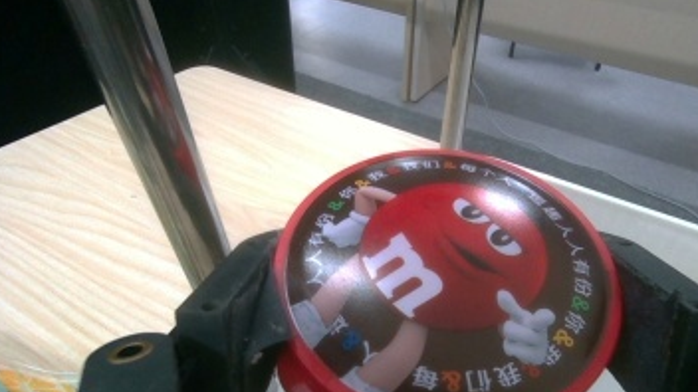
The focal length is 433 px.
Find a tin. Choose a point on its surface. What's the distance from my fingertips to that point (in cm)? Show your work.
Where the fingertips would meet: pixel (427, 252), depth ~ 11.2 cm
Tin: pixel (449, 288), depth ~ 7.7 cm
Ahead = object depth - fingertip depth = 7.7 - 11.2 = -3.5 cm
Right of the fingertips ~ 0.1 cm
Down from the fingertips ~ 0.4 cm
Distance = sqrt(ahead**2 + right**2 + down**2) = sqrt((-3.5)**2 + 0.1**2 + 0.4**2) = 3.5 cm
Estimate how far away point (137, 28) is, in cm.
6.8
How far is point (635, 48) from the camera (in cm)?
133.1
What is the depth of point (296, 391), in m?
0.072
